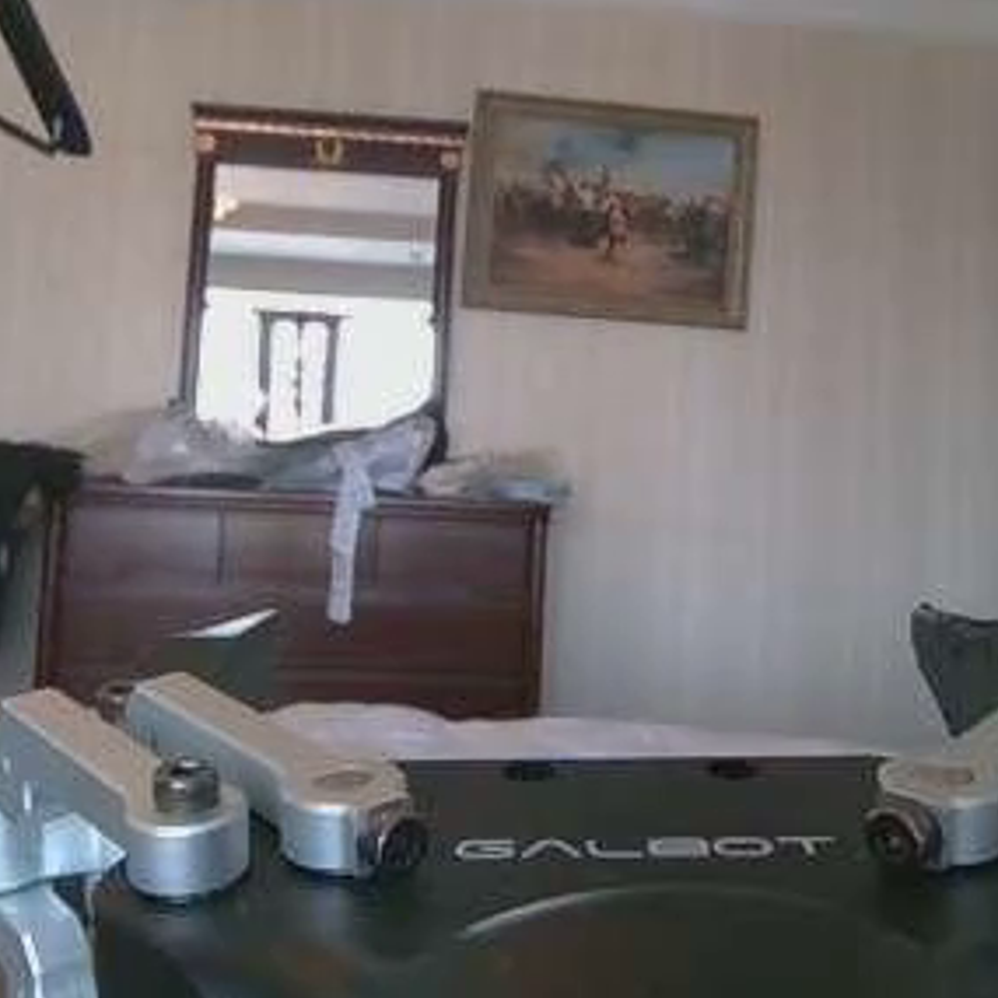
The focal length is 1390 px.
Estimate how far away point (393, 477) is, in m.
3.315
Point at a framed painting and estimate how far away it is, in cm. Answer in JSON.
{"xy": [604, 208], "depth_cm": 390.6}
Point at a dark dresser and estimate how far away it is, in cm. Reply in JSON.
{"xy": [145, 565], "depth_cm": 318.4}
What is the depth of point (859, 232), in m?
4.014
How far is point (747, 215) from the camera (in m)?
3.965
